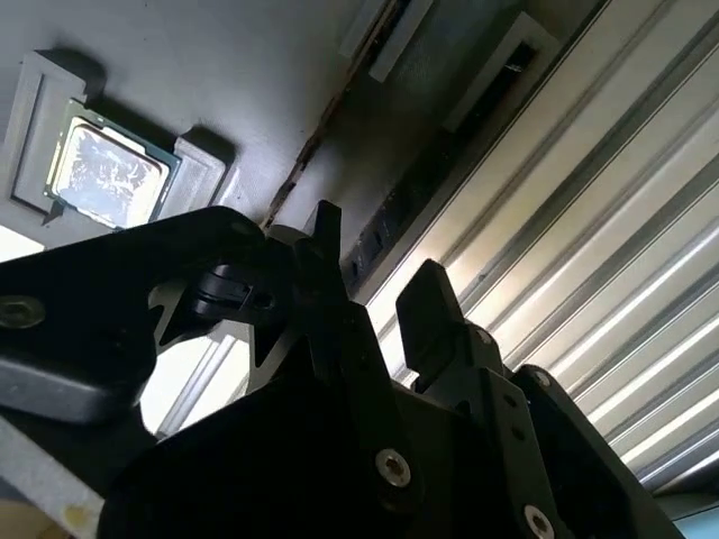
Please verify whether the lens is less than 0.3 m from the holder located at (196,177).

yes

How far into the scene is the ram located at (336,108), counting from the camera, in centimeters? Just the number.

14.7

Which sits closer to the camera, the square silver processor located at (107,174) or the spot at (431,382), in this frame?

spot at (431,382)

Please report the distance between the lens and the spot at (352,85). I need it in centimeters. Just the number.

14.4

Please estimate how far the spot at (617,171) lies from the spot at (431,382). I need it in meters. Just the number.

0.115

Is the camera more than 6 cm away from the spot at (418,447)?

yes

